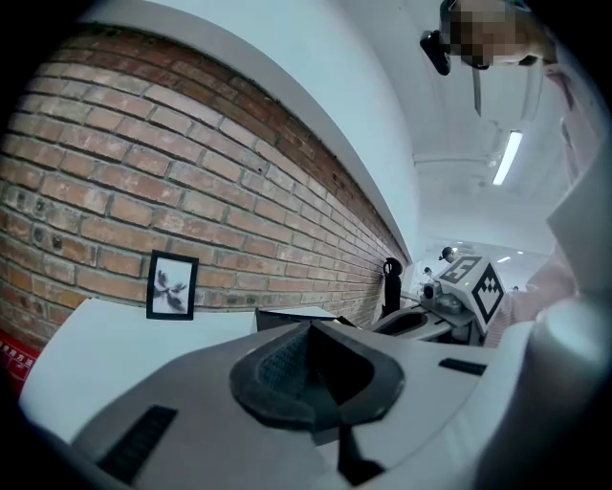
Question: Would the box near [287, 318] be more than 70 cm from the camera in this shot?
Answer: No.

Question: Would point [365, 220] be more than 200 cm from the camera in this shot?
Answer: No.

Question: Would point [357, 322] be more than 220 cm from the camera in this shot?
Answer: No.

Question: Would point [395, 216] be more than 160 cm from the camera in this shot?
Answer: No.

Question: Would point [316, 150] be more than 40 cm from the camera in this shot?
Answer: Yes.

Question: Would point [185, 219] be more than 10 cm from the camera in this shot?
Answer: Yes.

